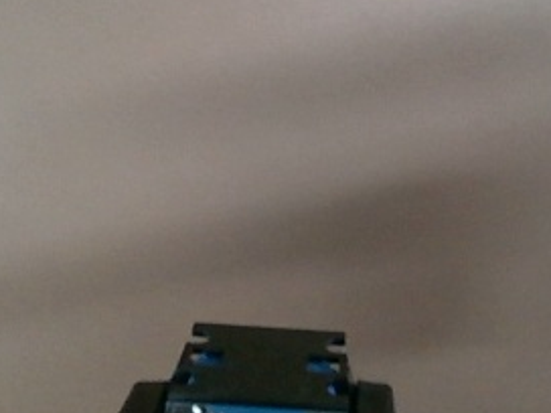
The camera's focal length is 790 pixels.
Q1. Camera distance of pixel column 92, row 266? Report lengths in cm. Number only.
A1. 42.9

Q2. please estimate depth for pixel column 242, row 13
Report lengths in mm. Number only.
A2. 375

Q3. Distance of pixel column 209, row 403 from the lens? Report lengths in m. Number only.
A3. 0.139

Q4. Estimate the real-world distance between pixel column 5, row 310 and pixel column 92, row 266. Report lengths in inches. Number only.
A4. 2.4

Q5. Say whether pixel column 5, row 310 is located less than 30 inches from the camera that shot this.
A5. yes

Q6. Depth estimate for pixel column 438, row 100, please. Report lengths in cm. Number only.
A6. 36.6

